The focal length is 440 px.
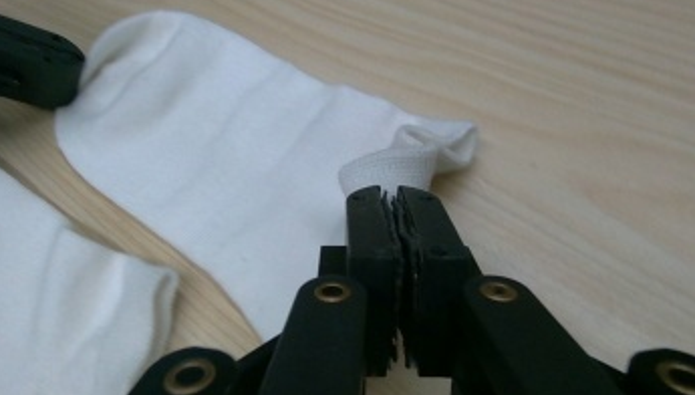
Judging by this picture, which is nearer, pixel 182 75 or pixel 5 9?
pixel 182 75

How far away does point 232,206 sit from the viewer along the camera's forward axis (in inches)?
5.82

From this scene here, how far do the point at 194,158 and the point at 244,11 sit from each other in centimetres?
8.1

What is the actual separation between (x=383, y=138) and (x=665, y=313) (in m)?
0.10

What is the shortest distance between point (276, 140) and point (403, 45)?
0.07 meters

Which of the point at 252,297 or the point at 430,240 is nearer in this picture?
the point at 430,240

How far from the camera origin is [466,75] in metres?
0.16

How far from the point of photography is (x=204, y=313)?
13.1cm

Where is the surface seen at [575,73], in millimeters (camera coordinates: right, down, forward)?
(83, -45, 157)

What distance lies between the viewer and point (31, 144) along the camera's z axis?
0.18 meters

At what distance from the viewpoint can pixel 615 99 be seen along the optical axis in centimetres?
14.9

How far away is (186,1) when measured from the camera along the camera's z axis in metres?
0.21

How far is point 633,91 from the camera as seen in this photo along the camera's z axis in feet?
0.49

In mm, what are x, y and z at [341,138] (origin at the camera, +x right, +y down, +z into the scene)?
(-2, -21, 156)

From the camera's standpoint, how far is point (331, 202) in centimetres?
14.1

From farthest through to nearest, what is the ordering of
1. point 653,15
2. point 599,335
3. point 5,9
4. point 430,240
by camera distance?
1. point 5,9
2. point 653,15
3. point 599,335
4. point 430,240

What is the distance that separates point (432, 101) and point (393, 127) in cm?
1.8

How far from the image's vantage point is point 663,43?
15.9 centimetres

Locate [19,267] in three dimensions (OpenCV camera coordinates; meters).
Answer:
(-0.109, 0.023, 0.145)

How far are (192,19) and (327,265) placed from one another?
0.532 ft

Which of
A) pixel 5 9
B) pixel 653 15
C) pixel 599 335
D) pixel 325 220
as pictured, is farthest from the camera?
pixel 5 9

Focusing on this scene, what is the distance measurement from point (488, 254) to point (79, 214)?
0.14 m

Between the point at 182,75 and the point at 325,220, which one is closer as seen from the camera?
the point at 325,220
